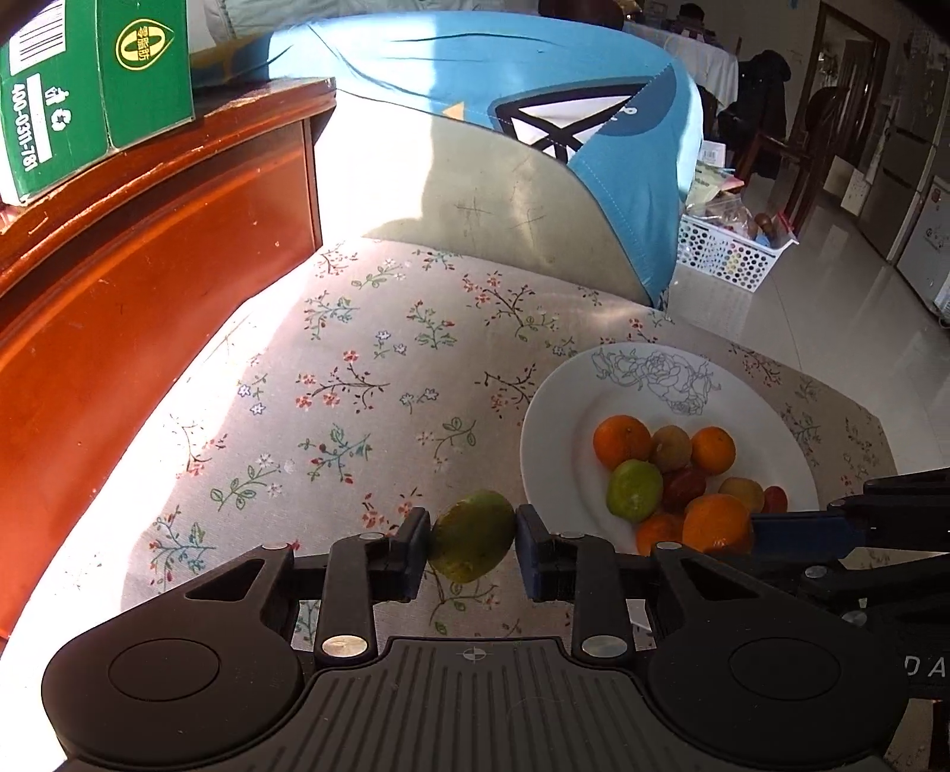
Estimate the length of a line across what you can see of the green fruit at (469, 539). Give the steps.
Actual size ≈ 3.1 cm
Edges: (433, 567), (512, 507)
Size in pixels = sqrt((512 - 433)^2 + (567 - 507)^2) = 99 px
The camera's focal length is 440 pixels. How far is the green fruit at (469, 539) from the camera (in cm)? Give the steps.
Depth = focal length * actual size / size in pixels = 440 * 3.1 / 99 = 13.8 cm
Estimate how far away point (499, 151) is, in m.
0.294
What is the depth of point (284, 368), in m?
0.277
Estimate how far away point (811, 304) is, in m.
1.120
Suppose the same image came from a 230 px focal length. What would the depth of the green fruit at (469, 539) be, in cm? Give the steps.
Depth = focal length * actual size / size in pixels = 230 * 3.1 / 99 = 7.2 cm
